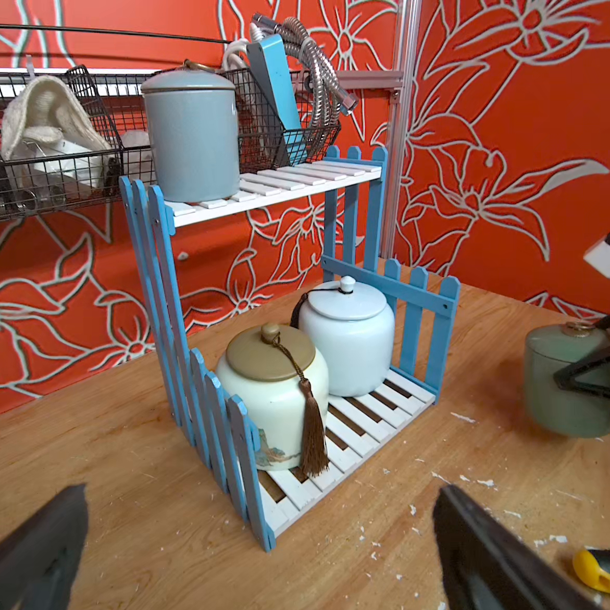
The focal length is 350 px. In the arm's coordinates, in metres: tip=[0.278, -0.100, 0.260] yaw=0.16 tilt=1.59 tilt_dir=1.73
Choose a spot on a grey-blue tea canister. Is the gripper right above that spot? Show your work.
Grey-blue tea canister: pixel (191, 141)
Spot straight below the gripper: below the image
Gap right in the image ≈ -0.045 m
Gap up in the image ≈ 0.242 m
Image right, in the arm's axes = (cos(yaw), sin(yaw)) = (cos(0.16), sin(0.16)) = (0.987, 0.159)
Image up, in the arm's axes = (-sin(yaw), cos(yaw)) = (-0.159, 0.987)
Move = gap right * image right + gap up * image up = -0.045 * (0.987, 0.159) + 0.242 * (-0.159, 0.987) = (-0.083, 0.232) m
New position = tip + move = (0.278, -0.100) + (-0.083, 0.232) = (0.195, 0.132) m
Length of the move = sqrt((-0.083)^2 + 0.232^2) = 0.246 m
Lined up (within 0.02 m)? 0.246 >= 0.02, so no
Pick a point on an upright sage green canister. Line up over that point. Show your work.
Upright sage green canister: pixel (565, 412)
Spot straight below the gripper: below the image
Gap right in the image ≈ 0.308 m
Gap up in the image ≈ 0.215 m
Image right, in the arm's axes = (cos(yaw), sin(yaw)) = (cos(0.16), sin(0.16)) = (0.987, 0.159)
Image up, in the arm's axes = (-sin(yaw), cos(yaw)) = (-0.159, 0.987)
Move = gap right * image right + gap up * image up = 0.308 * (0.987, 0.159) + 0.215 * (-0.159, 0.987) = (0.270, 0.261) m
New position = tip + move = (0.278, -0.100) + (0.270, 0.261) = (0.548, 0.161) m
Length of the move = sqrt(0.270^2 + 0.261^2) = 0.376 m
Lined up already (within 0.02 m)? 0.376 >= 0.02, so no
